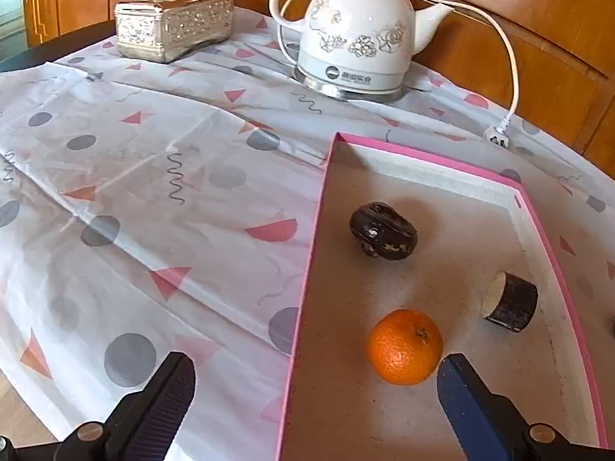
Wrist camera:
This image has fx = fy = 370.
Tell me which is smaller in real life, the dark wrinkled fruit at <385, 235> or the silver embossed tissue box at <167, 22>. The dark wrinkled fruit
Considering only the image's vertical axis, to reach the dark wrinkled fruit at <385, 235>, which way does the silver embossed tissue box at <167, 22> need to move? Down
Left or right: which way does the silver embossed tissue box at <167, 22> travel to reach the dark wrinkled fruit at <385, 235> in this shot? Right
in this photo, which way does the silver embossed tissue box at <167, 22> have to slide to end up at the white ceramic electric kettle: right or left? Right
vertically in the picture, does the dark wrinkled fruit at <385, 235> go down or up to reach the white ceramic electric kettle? Up
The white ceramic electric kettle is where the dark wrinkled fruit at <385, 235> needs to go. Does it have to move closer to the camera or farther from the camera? Farther
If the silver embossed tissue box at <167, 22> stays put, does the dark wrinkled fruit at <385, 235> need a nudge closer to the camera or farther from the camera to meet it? Farther
